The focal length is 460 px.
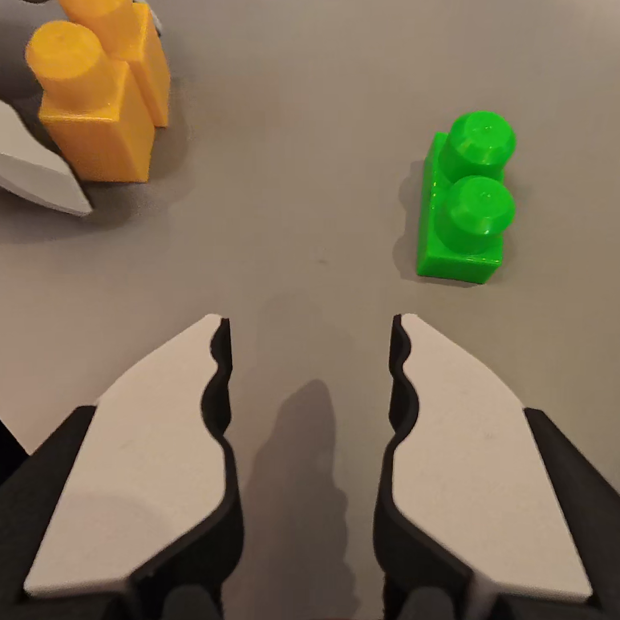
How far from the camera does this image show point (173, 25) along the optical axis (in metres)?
0.262

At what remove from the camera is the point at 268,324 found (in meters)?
0.200

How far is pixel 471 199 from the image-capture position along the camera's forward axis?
18.0 cm

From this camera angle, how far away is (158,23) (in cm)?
23.9

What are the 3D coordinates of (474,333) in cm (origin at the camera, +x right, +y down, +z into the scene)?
(7.2, 1.2, 20.1)

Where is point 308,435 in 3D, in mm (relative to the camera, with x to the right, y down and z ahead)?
(-1, 52, 182)

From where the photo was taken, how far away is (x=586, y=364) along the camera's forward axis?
0.646ft

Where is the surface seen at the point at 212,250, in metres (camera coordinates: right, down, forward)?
(-0.044, -0.025, 0.213)

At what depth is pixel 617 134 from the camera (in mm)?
243

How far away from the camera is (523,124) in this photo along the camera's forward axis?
0.801 feet

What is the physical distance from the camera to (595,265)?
8.46 inches

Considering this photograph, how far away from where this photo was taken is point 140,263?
0.686ft
